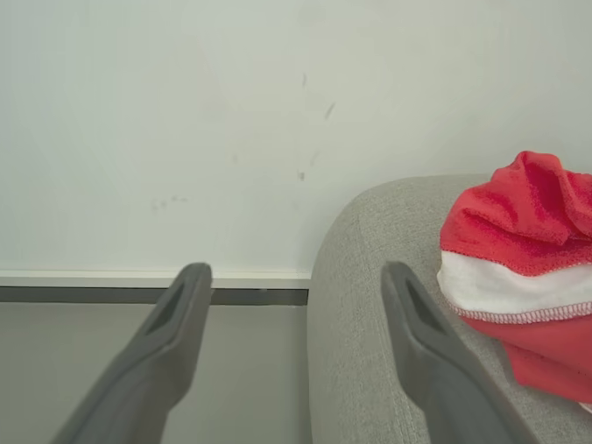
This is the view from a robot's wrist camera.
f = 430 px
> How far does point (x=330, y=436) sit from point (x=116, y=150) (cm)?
45.6 cm
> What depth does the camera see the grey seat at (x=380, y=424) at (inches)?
10.2 in
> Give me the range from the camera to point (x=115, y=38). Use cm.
51.1 cm
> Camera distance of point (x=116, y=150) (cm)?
58.5 cm
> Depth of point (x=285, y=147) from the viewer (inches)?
22.7 in
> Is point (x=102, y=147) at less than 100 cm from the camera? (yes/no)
yes
